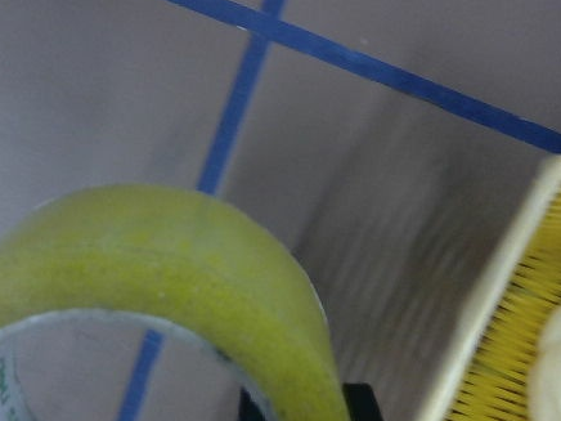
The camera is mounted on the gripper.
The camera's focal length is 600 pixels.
[request] Could you work out the distance between point (502,135) and point (458,245), in cm? Tell me briefly.
[reply] Looks like 5.6 centimeters.
[request] Could you work out the distance between point (102,183) and point (489,130), in cm? Tell me briefly.
[reply] Looks like 18.5 centimeters.
[request] Could you work out the distance between point (129,335) and point (97,264), in cm? Tell me briefly.
[reply] Looks like 18.9 centimeters.
[request] distance camera point (532,358)
Measure in cm. Tell me briefly.
[reply] 29.9 centimeters from the camera.
[request] Tell me how far into the scene point (502,135) sits, measured from the camera. Measure in cm. Tell me briefly.
[reply] Somewhere near 28.7 centimeters.
